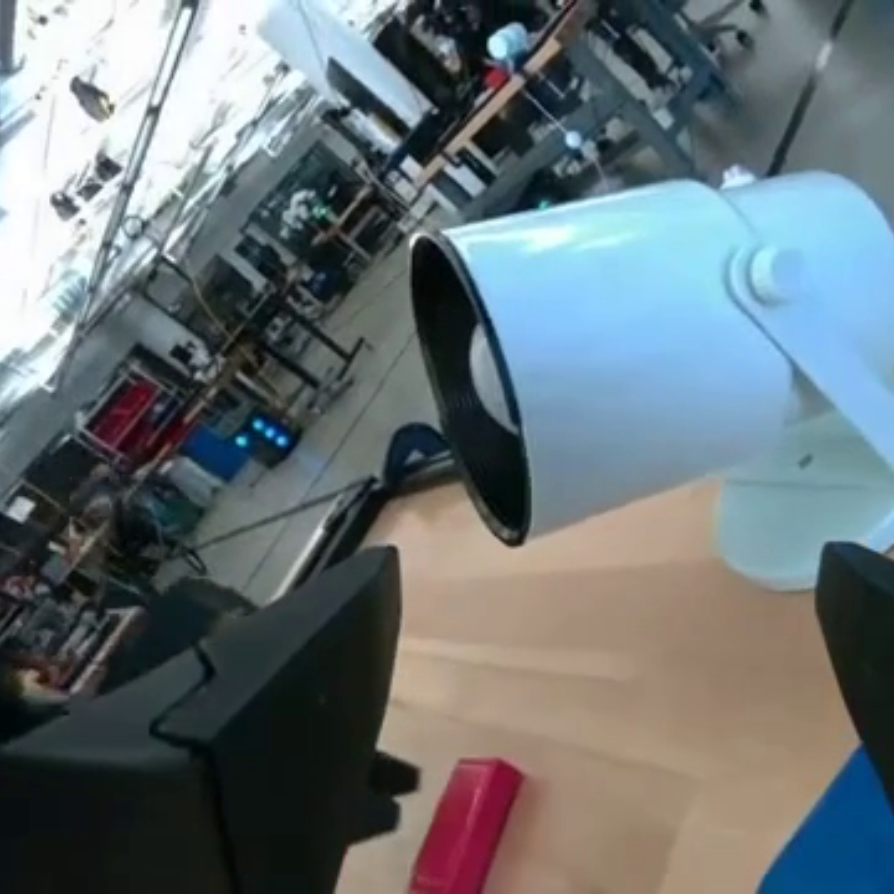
To land the fingertips on the blue block near (848, 855), translate the gripper 71 mm right, 123 mm down and 66 mm forward.
